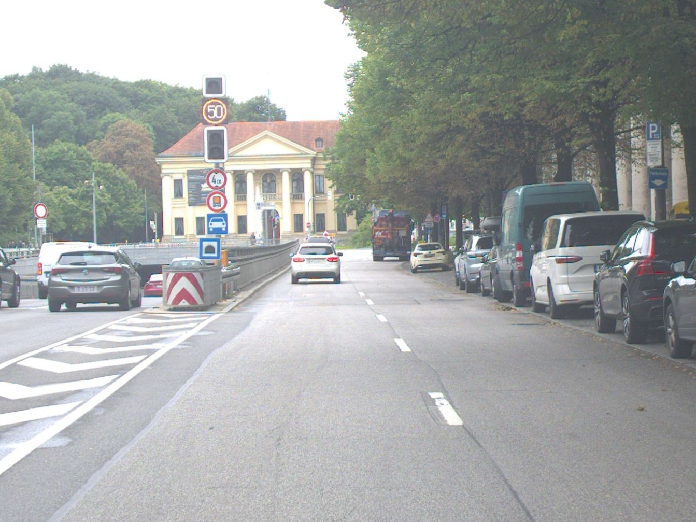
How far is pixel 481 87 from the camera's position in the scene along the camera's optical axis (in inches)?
1237

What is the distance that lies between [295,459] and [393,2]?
1059 cm

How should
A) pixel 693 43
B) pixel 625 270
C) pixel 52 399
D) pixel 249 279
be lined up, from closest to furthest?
1. pixel 52 399
2. pixel 625 270
3. pixel 693 43
4. pixel 249 279

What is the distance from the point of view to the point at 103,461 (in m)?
12.2

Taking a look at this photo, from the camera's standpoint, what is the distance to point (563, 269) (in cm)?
3238

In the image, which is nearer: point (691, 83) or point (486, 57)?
point (691, 83)

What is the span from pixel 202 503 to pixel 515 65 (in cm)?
2228

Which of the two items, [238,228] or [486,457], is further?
[238,228]

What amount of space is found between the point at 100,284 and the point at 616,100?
1375 cm

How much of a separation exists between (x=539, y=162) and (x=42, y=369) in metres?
44.7

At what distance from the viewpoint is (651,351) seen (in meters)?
23.5

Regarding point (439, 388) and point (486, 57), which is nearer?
point (439, 388)

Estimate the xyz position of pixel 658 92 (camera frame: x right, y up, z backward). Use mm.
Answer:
(6059, 3269, -34547)

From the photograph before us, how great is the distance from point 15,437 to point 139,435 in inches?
38.0

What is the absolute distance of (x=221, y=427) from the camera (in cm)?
1438

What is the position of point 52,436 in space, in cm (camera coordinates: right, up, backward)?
(-225, -133, -1353)

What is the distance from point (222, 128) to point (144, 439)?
35533mm

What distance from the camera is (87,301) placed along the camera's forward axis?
38.6m

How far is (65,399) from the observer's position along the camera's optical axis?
56.1 feet

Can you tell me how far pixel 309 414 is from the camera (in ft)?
50.9

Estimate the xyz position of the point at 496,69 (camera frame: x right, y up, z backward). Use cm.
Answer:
(286, 365, -3408)

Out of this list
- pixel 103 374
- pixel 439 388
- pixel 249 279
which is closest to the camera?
pixel 439 388

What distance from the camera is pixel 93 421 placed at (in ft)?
48.9
